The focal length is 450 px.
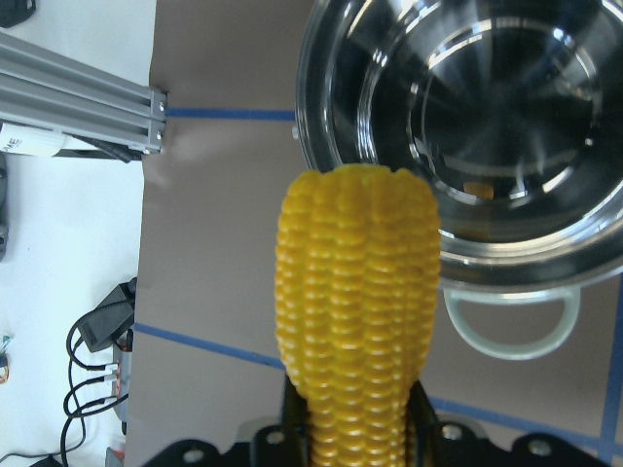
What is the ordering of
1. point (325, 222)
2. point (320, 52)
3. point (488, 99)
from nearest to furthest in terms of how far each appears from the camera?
point (325, 222)
point (320, 52)
point (488, 99)

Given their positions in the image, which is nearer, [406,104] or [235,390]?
[406,104]

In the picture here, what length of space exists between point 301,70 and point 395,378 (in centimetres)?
22.8

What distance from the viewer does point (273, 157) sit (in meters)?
0.437

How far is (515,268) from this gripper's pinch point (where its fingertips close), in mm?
154

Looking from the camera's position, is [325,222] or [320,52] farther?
[320,52]

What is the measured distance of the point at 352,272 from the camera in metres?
0.118

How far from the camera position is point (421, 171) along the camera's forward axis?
34.5 centimetres

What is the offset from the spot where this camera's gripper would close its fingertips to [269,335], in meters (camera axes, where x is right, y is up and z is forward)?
(-0.059, -0.045, 0.292)

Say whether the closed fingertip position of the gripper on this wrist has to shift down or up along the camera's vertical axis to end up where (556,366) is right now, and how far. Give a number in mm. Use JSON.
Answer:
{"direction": "down", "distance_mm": 47}

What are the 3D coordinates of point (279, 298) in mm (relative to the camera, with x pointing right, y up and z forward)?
(-10, -19, 130)

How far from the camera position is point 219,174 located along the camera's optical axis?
46.2 cm

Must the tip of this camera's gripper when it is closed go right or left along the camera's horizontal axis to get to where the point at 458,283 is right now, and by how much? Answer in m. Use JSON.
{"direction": "right", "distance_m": 0.073}

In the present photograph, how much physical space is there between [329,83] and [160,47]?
0.264 meters

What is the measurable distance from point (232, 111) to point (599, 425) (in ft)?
1.376

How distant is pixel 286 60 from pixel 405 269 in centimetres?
35.4

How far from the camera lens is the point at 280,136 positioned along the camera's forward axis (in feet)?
1.419

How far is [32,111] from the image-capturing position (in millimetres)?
374

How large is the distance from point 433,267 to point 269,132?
338 millimetres

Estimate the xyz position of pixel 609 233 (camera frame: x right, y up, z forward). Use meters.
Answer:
(0.168, -0.001, 0.257)

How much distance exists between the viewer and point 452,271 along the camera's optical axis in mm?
272

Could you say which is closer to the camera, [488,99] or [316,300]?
[316,300]

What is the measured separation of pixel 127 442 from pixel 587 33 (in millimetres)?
610

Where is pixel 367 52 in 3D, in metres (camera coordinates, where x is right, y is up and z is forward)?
(0.038, 0.134, 0.334)

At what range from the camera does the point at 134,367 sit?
0.527 m

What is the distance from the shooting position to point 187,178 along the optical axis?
1.567 ft

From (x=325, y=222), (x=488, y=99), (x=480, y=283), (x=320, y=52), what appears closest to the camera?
(x=325, y=222)
